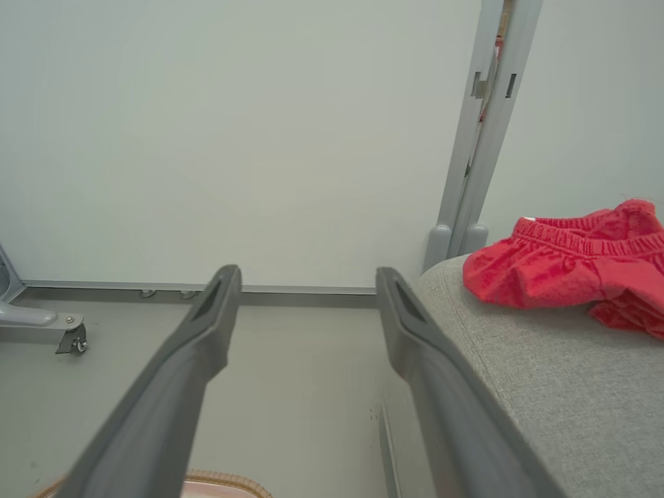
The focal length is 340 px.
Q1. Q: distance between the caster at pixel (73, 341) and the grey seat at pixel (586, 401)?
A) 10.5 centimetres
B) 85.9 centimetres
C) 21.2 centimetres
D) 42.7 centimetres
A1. B

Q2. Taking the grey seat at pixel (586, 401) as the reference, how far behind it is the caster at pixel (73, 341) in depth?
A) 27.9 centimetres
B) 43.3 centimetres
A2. B

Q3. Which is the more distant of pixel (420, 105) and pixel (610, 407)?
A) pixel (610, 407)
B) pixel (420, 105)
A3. B

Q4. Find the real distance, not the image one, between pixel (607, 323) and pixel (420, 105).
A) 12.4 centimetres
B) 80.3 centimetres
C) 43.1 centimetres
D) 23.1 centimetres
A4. C

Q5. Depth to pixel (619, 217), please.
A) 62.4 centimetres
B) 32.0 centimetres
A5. B

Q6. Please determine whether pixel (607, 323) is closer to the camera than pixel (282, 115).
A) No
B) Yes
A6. B

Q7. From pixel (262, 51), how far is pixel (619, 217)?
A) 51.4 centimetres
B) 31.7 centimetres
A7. A

